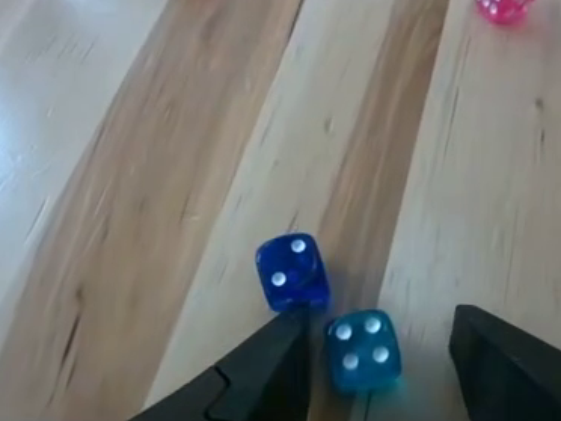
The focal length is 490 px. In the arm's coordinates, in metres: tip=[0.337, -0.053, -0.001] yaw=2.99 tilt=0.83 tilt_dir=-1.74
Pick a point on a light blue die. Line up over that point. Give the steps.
Light blue die: at (365, 352)
Going straight down, the gripper lands at: (383, 333)
Offset right in the image ≈ -0.006 m
Offset up in the image ≈ -0.009 m
Image right, in the arm's axes = (cos(yaw), sin(yaw)) = (cos(2.99), sin(2.99)) = (-0.989, 0.151)
Image up, in the arm's axes = (-sin(yaw), cos(yaw)) = (-0.151, -0.989)
Move = offset right · image right + offset up · image up = -0.006 · (-0.989, 0.151) + (-0.009) · (-0.151, -0.989) = (0.007, 0.008) m
New position = tip + move = (0.337, -0.053) + (0.007, 0.008) = (0.344, -0.045) m
Length of the move = √(0.007² + 0.008²) = 0.011 m
Already lined up (within 0.02 m)? 0.011 < 0.02, so yes
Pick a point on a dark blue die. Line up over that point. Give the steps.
Dark blue die: at (291, 272)
Going straight down, the gripper lands at: (383, 333)
Offset right in the image ≈ -0.020 m
Offset up in the image ≈ 0.005 m
Image right, in the arm's axes = (cos(yaw), sin(yaw)) = (cos(2.99), sin(2.99)) = (-0.989, 0.151)
Image up, in the arm's axes = (-sin(yaw), cos(yaw)) = (-0.151, -0.989)
Move = offset right · image right + offset up · image up = -0.020 · (-0.989, 0.151) + 0.005 · (-0.151, -0.989) = (0.019, -0.008) m
New position = tip + move = (0.337, -0.053) + (0.019, -0.008) = (0.356, -0.061) m
Length of the move = √(0.019² + (-0.008)²) = 0.021 m
Already lined up (within 0.02 m)? 0.021 ≥ 0.02, so no
